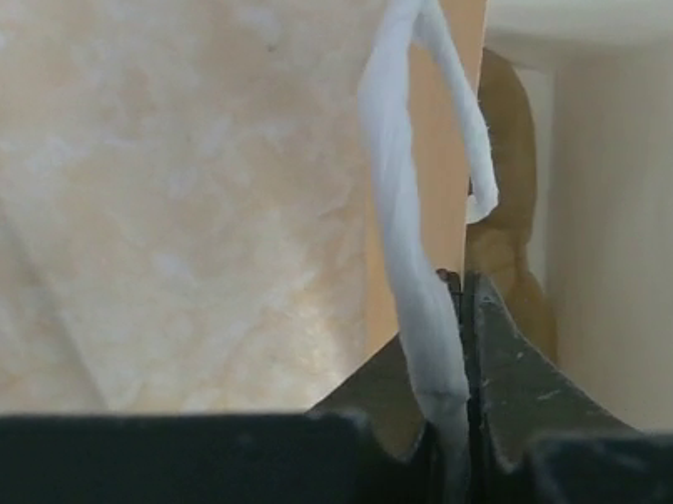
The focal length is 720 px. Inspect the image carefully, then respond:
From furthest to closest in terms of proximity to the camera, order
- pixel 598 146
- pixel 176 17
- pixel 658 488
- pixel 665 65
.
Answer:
pixel 176 17 > pixel 598 146 > pixel 665 65 > pixel 658 488

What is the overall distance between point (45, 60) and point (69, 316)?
12.7 centimetres

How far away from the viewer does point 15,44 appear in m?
0.375

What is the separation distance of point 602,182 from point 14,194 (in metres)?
0.283

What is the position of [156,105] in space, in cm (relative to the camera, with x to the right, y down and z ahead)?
(-9.0, -7.5, 38.3)

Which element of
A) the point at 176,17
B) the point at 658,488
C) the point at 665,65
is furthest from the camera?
the point at 176,17

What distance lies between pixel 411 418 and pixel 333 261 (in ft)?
1.064

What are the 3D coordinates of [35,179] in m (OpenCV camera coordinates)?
(-0.146, -0.037, 0.383)

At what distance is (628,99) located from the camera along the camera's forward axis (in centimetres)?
24.7

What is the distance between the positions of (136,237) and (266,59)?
11.3 centimetres

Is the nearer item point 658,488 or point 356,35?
point 658,488

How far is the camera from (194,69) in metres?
0.383

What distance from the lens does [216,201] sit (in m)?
0.392

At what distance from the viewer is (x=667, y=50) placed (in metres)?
0.222

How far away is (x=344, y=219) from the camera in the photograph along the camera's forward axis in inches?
15.69

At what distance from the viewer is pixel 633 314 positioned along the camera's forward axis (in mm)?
252

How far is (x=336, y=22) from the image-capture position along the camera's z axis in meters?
0.386

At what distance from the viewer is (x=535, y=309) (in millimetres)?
327

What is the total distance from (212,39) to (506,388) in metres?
0.333

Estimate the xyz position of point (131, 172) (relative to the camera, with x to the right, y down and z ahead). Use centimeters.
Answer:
(-10.2, -4.1, 38.6)

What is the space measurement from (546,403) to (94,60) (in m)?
0.350

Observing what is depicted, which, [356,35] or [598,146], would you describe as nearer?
[598,146]
